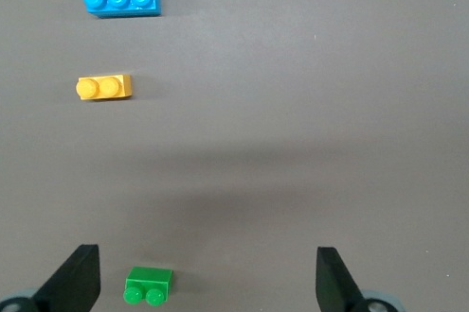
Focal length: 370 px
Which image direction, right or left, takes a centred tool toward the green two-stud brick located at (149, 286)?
Left
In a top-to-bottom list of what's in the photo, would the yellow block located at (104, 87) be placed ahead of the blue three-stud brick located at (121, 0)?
No
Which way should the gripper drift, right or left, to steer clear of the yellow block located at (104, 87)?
Right
